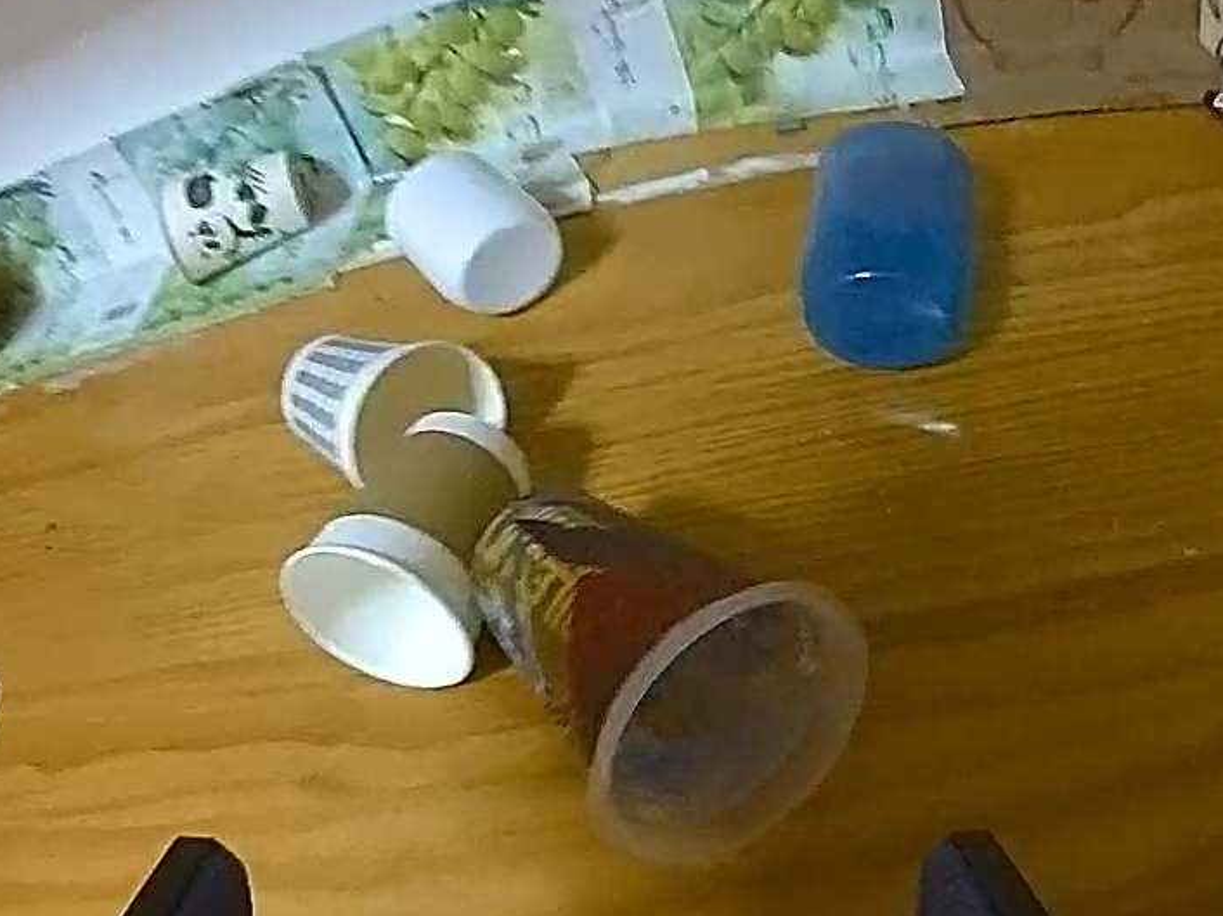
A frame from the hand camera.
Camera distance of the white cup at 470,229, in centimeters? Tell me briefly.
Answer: The depth is 47.7 cm.
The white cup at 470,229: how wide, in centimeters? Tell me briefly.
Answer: It measures about 6.3 cm.
